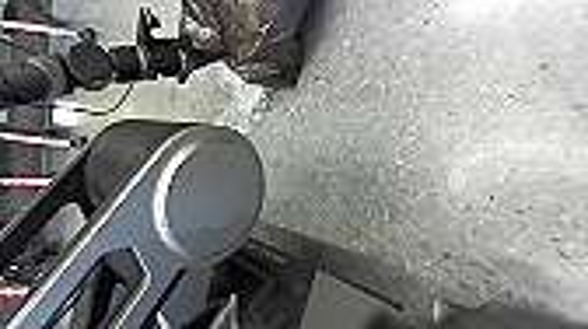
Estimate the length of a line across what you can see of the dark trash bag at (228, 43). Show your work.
Real size ≈ 19.0 cm
Edge pixels: (190, 43), (299, 43)
Size in pixels = 299 − 190 = 109 px
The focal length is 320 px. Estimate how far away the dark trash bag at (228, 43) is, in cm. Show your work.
Distance from the camera = focal length × real size / size in pixels = 320 × 19.0 / 109 = 55.8 cm
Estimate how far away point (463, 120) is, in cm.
40.7
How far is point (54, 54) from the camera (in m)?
0.482
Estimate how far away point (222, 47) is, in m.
0.562
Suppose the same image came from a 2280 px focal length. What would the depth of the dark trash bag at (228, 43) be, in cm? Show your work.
Distance from the camera = focal length × real size / size in pixels = 2280 × 19.0 / 109 = 397.4 cm
